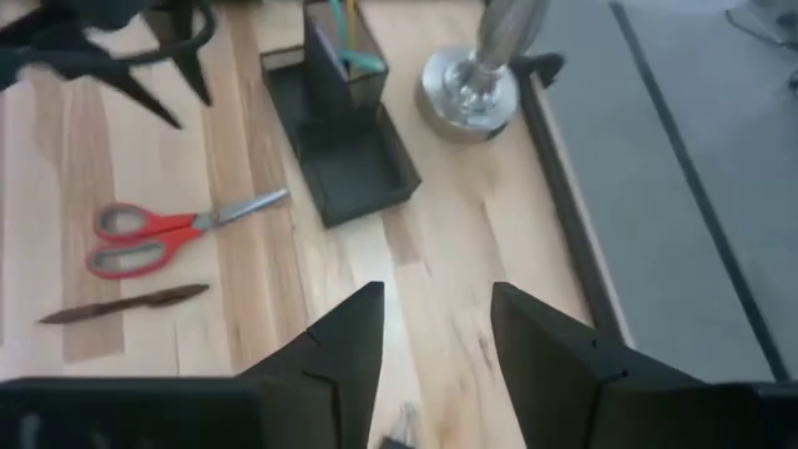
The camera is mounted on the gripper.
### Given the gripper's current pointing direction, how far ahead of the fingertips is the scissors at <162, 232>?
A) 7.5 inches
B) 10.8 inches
B)

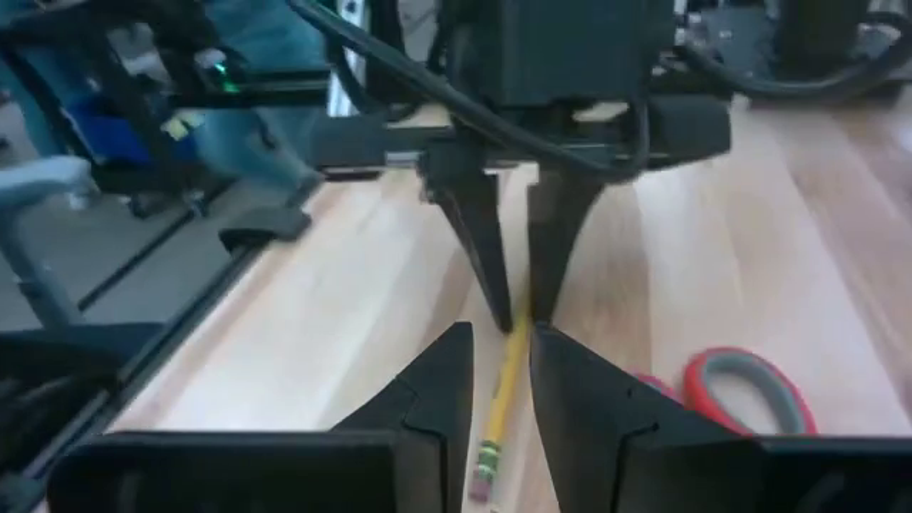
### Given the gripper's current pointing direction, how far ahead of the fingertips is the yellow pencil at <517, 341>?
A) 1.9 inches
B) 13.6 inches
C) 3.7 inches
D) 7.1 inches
C)

